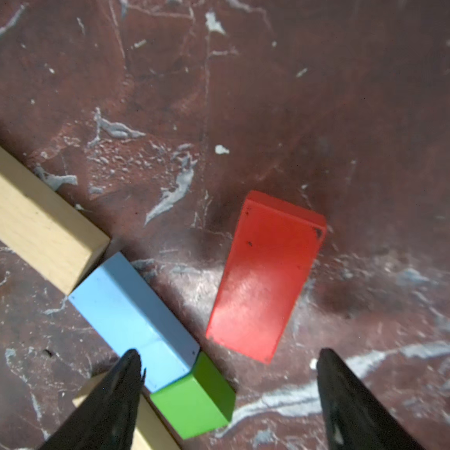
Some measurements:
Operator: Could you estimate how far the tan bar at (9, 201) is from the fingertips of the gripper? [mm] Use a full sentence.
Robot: The tan bar at (9, 201) lies roughly 113 millimetres from the fingertips.
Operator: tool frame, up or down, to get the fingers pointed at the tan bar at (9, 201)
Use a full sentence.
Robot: To aim directly at the tan bar at (9, 201), the end effector must shift, in its own frame, up.
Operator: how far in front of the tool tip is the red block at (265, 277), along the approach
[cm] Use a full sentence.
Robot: The fingertips would draw level with the red block at (265, 277) after a forward move of 1.6 centimetres.
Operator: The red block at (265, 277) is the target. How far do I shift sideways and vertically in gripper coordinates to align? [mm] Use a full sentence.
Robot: Aligning the claw with the red block at (265, 277) in gripper coordinates takes 13 millimetres to the right and 23 millimetres up.
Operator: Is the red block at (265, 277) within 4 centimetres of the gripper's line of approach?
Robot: yes
